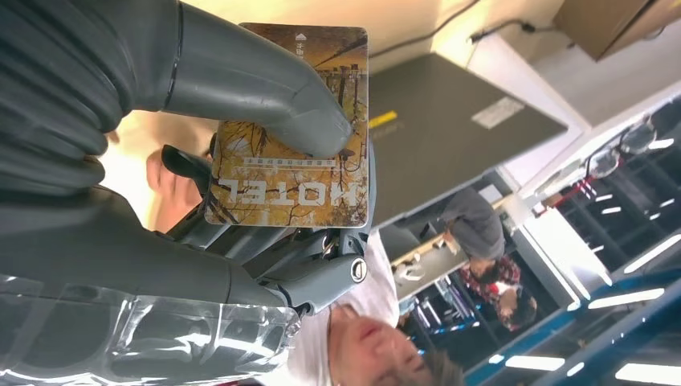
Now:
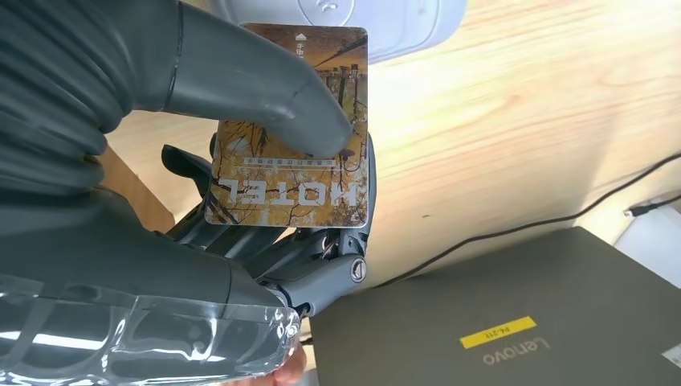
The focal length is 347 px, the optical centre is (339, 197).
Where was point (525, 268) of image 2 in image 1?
[394, 83]
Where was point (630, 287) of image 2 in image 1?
[461, 85]
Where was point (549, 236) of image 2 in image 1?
[413, 60]
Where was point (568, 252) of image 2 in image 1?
[425, 69]
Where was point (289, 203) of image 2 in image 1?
moved
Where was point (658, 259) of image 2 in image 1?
[487, 77]
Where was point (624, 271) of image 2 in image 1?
[459, 76]
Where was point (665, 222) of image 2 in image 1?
[492, 46]
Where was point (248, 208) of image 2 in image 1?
moved
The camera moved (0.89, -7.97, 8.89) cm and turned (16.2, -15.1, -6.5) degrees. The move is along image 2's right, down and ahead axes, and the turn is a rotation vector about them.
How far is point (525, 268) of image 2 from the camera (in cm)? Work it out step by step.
Match in image 1: (394, 83)
Lens distortion: small
Without the rotation = (394, 83) rotated by (-16.2, 15.1, 6.5) degrees = (497, 193)
Parallax in y = 193 - 268 = -75 px
Pixels from centre = 193 - 197 = -4 px
Depth = (focal length * move down - pixels from centre * move ahead) / parallax = (347 * (-7.97) - (-4) * 8.89) / (-75) = (-2765.59 - (-35.56)) / (-75) = -2730.03 / (-75) = 36.4 cm
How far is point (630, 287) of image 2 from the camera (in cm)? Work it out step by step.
Match in image 1: (461, 85)
Lens distortion: small
Without the rotation = (461, 85) rotated by (-16.2, 15.1, 6.5) degrees = (576, 200)
Parallax in y = 200 - 287 = -87 px
Pixels from centre = 200 - 197 = 3 px
Depth = (focal length * move down - pixels from centre * move ahead) / parallax = (347 * (-7.97) - 3 * 8.89) / (-87) = (-2765.59 - 26.67) / (-87) = -2792.26 / (-87) = 32.1 cm
